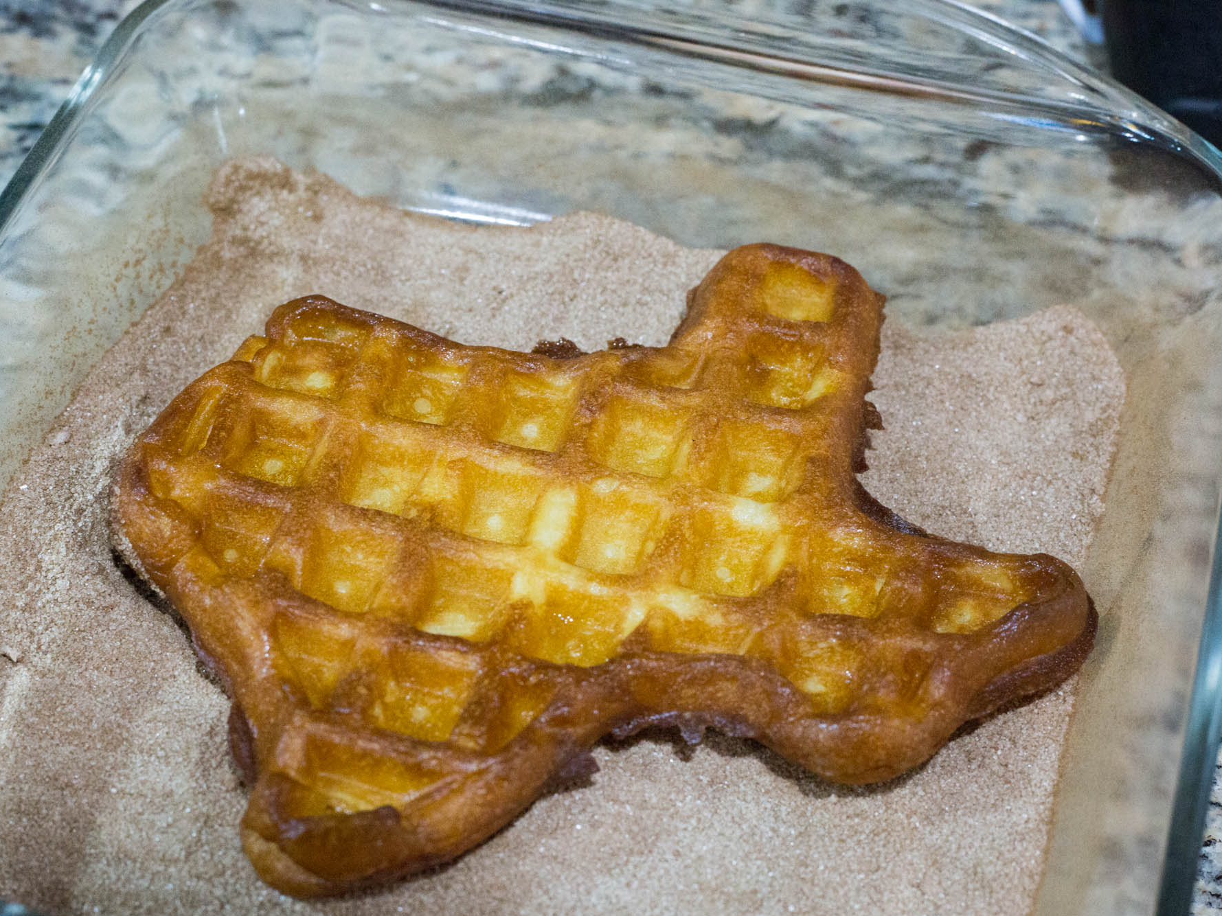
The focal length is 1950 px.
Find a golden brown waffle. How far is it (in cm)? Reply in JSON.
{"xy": [558, 566], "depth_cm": 30.8}
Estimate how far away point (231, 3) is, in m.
0.386
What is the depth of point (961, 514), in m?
0.345
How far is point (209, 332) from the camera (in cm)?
36.8
